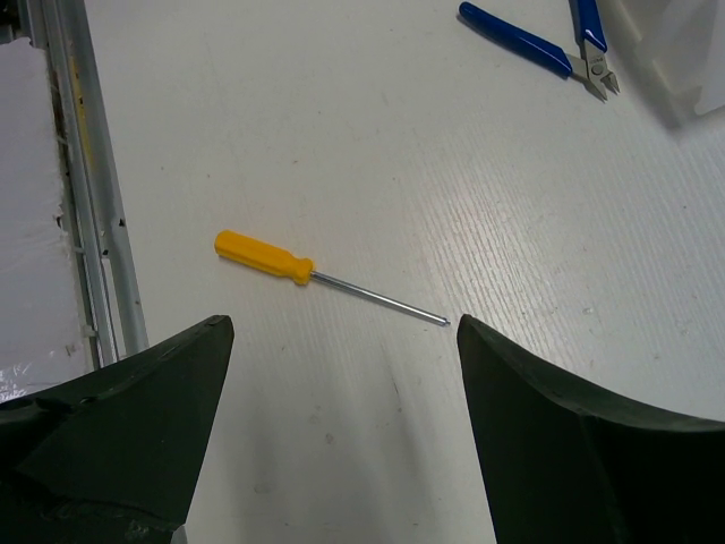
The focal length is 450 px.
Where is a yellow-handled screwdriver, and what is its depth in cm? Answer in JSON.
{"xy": [245, 249], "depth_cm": 29.5}
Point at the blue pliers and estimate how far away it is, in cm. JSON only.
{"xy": [590, 70], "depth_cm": 29.6}
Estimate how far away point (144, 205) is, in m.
0.327
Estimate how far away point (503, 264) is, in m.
0.286
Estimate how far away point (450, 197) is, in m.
0.299
